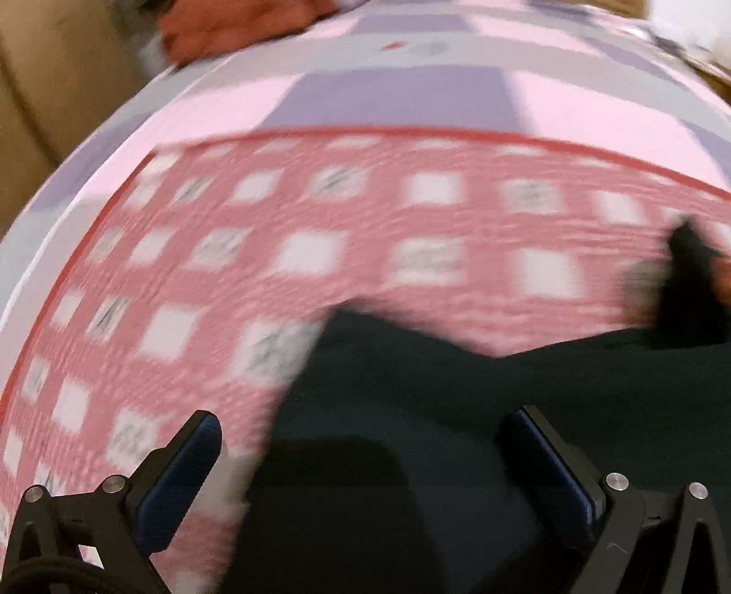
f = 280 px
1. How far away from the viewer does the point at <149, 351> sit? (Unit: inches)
6in
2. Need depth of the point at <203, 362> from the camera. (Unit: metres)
0.14m
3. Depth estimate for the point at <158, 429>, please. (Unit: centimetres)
12cm
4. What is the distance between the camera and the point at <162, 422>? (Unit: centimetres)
13cm
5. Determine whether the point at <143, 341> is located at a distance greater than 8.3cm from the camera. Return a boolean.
true
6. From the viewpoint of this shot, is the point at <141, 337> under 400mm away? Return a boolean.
true
